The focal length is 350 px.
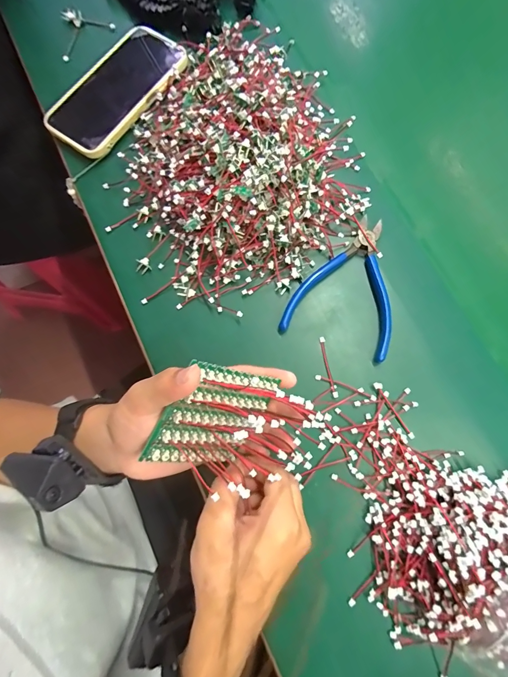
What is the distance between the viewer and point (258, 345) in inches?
13.80

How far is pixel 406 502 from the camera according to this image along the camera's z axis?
290 millimetres

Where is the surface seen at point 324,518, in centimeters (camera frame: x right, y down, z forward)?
(6.2, 15.8, 30.5)

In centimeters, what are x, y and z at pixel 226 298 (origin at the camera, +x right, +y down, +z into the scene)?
(-2.8, -4.0, 35.4)

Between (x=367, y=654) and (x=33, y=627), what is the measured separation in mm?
283

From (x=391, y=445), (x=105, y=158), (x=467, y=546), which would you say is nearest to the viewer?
(x=467, y=546)

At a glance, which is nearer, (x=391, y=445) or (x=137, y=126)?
(x=391, y=445)

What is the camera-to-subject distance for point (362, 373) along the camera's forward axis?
33.0 cm

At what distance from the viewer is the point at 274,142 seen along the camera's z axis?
0.34 m

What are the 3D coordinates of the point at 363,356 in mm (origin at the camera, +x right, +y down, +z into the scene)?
(105, 17, 336)

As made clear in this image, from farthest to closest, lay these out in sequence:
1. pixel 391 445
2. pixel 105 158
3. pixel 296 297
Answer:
pixel 105 158, pixel 296 297, pixel 391 445

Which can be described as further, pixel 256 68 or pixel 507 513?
pixel 256 68

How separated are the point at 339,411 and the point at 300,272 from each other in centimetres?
14.2

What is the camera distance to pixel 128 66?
1.366ft

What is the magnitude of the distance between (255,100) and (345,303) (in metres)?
0.21

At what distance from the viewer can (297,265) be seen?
1.144 feet

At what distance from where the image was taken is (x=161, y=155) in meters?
0.36

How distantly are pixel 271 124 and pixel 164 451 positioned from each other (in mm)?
320

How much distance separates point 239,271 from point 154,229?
0.10 meters

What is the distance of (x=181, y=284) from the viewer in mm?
353

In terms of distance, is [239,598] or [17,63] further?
[17,63]

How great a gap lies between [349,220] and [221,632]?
1.169 ft

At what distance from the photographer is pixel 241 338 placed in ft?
1.16
